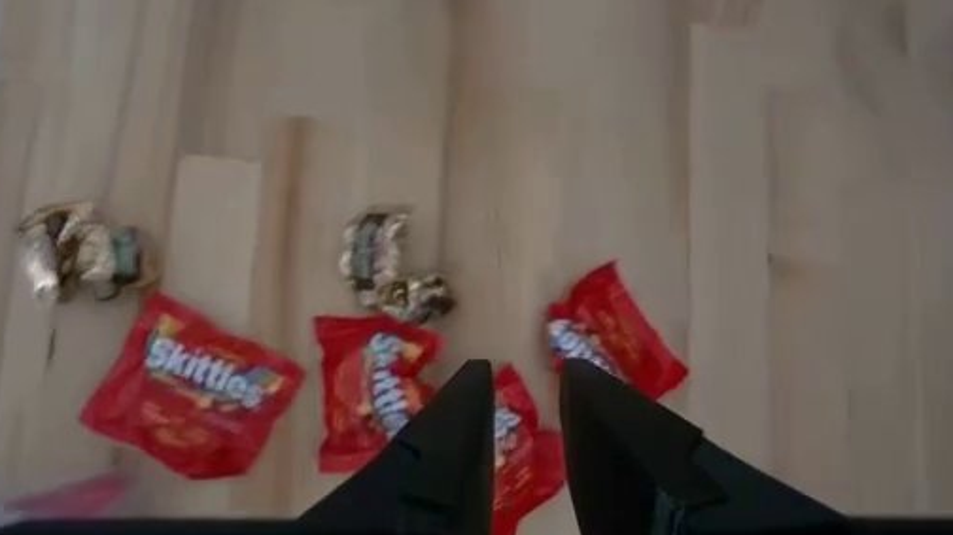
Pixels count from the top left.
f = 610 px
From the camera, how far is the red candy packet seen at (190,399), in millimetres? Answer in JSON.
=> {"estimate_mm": 287}
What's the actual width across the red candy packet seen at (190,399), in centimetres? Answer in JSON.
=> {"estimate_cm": 8.0}
